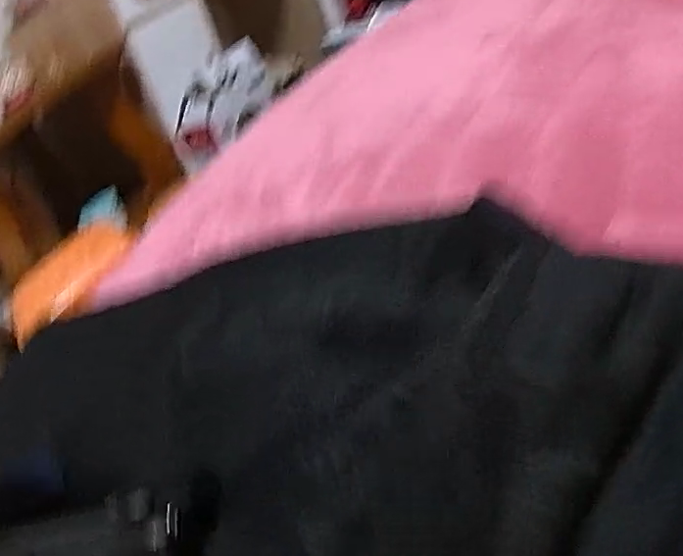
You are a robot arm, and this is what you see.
**Say how far the surface at [296, 282] is from the surface at [567, 75]. In mm, please. Use a full sentence.**
The distance of the surface at [296, 282] from the surface at [567, 75] is about 279 mm.

**Tell me how far into the scene the surface at [382, 139] sits, measured from the camera. In mm, please. Use a full sentence.**
Looking through the camera, the surface at [382, 139] is about 410 mm away.

**how far away is the surface at [329, 152] from the surface at [496, 242]
In mm, please. Use a full sentence.**
The distance from the surface at [496, 242] to the surface at [329, 152] is 231 mm.

**Is the surface at [555, 355] more remote from the camera than the surface at [496, 242]? Return a boolean.**
false

